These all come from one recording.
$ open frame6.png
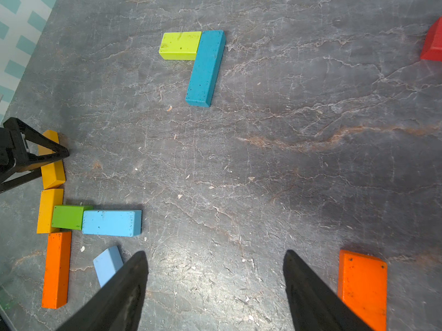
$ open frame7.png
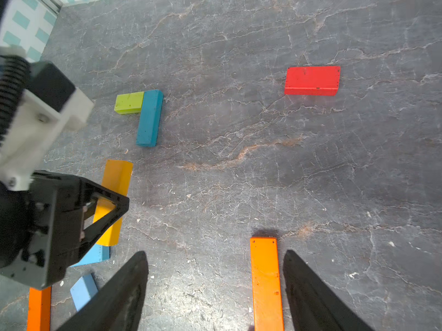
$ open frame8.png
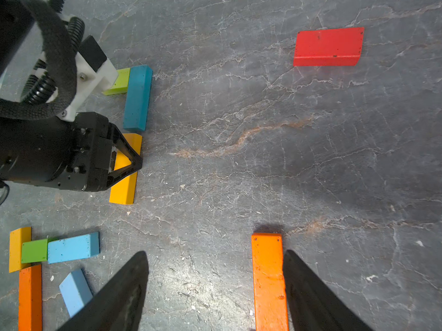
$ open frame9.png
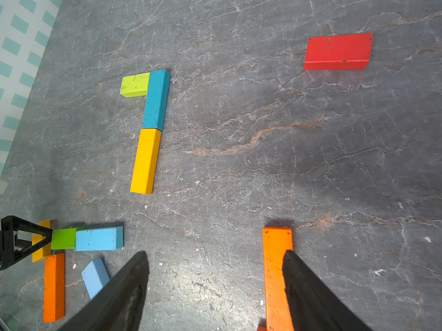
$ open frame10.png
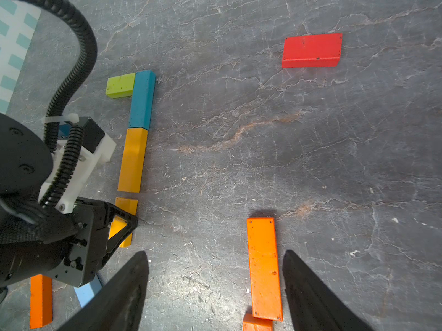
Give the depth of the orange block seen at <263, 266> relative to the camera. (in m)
0.196 m.
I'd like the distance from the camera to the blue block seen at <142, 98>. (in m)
0.283 m.
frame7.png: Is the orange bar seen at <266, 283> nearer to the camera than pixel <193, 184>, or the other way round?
The orange bar seen at <266, 283>.
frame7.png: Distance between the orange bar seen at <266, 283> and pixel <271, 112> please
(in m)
0.194 m.
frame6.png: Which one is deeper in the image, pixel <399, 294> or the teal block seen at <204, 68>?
The teal block seen at <204, 68>.
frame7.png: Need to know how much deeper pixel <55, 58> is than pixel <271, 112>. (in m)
0.194 m.
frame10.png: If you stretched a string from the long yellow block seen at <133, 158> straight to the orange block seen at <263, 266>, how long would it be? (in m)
0.219 m.
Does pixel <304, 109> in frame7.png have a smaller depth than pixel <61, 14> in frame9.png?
Yes.
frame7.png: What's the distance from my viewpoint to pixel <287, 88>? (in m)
0.242 m.
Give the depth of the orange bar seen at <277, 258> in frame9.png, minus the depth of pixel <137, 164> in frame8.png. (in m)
-0.054 m.
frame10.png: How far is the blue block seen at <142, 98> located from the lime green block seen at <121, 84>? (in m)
0.057 m.
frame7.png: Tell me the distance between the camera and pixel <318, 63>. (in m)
0.250 m.
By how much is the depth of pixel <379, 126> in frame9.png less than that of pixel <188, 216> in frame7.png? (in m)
0.067 m.
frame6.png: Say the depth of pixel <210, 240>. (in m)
0.208 m.
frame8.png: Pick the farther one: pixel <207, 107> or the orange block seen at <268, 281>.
Pixel <207, 107>.
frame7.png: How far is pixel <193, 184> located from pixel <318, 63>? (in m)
0.231 m.
